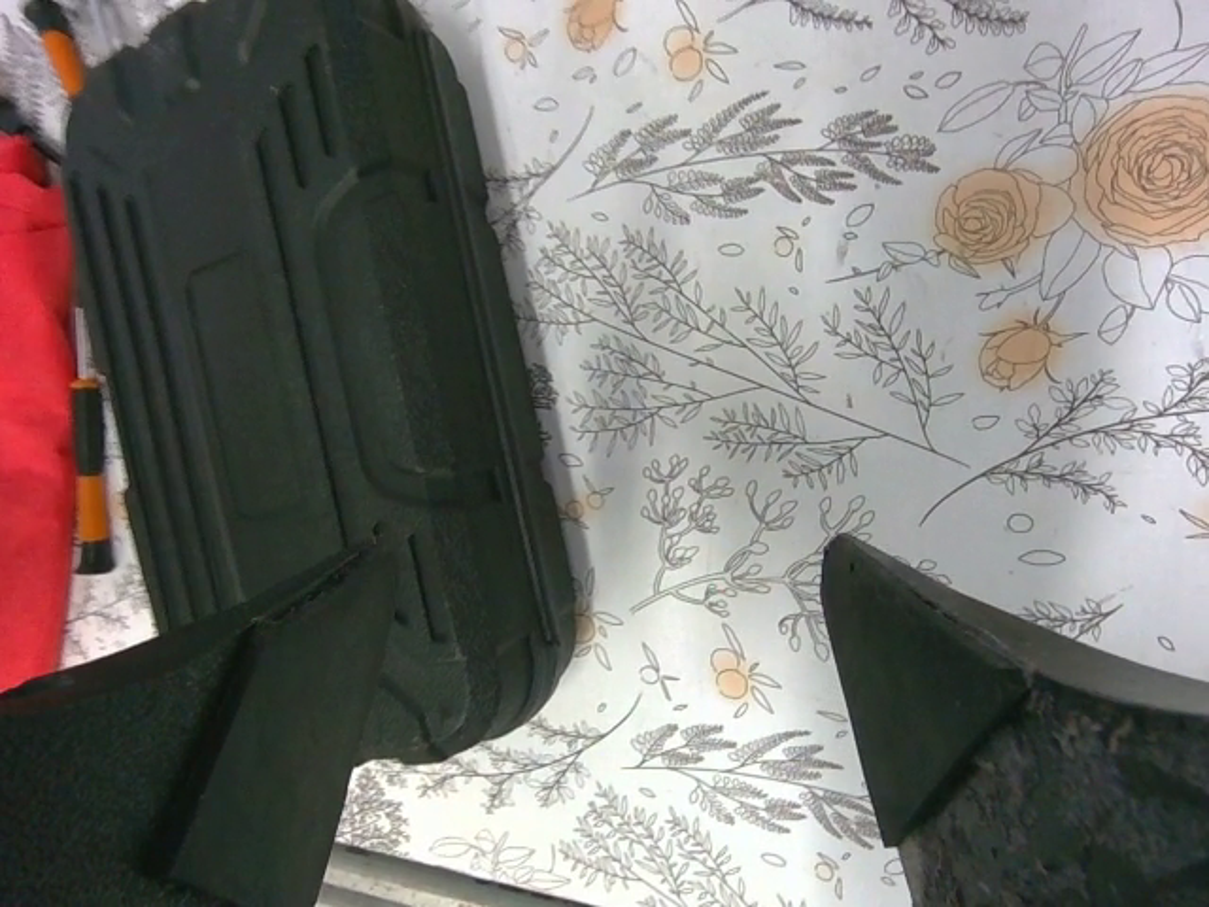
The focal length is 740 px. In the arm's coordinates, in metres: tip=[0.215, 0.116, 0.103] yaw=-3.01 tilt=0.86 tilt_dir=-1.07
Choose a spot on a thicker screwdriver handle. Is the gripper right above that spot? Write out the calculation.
Thicker screwdriver handle: at (85, 392)
Going straight down, the gripper lands at: (732, 494)
Gap right in the picture ≈ -0.311 m
Gap up in the picture ≈ 0.037 m
Picture right, in the arm's axes = (cos(yaw), sin(yaw)) = (cos(-3.01), sin(-3.01)) = (-0.991, -0.131)
Picture up, in the arm's axes = (-sin(yaw), cos(yaw)) = (0.131, -0.991)
Move = gap right · picture right + gap up · picture up = -0.311 · (-0.991, -0.131) + 0.037 · (0.131, -0.991) = (0.313, 0.004) m
New position = tip + move = (0.215, 0.116) + (0.313, 0.004) = (0.528, 0.120) m
Distance to move = √(0.313² + 0.004²) = 0.313 m
Lined up (within 0.02 m)? 0.313 ≥ 0.02, so no
